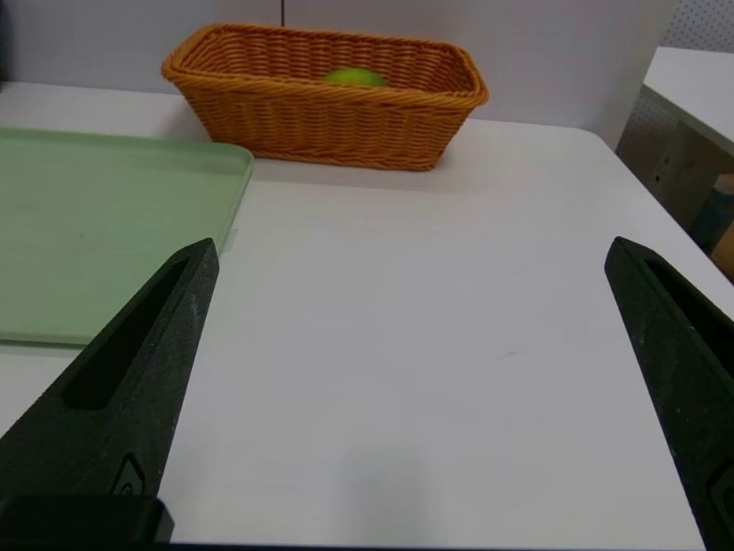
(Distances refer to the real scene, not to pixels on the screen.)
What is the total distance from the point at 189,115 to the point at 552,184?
40.4 cm

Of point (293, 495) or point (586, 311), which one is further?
point (586, 311)

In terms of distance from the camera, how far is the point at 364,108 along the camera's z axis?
1.466 ft

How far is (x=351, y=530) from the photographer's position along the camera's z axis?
22.6 cm

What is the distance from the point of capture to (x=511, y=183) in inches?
20.03

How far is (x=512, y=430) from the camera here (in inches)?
10.86

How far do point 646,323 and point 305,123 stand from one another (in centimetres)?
41.4

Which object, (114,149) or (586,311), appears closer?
(586,311)

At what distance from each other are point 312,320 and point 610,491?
0.191 m

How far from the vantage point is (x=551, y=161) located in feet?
1.835

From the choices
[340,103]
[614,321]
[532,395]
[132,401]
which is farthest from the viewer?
[340,103]

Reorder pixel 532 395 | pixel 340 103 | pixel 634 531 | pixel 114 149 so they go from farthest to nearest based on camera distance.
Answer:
1. pixel 114 149
2. pixel 340 103
3. pixel 532 395
4. pixel 634 531

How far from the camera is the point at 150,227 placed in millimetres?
392

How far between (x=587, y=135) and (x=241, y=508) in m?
0.595

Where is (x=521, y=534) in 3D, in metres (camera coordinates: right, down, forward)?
(0.070, 0.118, 0.231)

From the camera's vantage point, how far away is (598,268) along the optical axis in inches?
15.97

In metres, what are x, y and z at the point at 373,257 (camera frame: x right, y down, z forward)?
(0.005, -0.014, 0.390)

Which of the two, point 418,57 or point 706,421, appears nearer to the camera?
point 706,421

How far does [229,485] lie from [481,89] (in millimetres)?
389

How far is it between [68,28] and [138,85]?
93 millimetres

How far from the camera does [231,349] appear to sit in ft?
0.996

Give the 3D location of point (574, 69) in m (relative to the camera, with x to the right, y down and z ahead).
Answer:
(0.251, -0.249, 0.615)

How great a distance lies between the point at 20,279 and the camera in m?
0.333
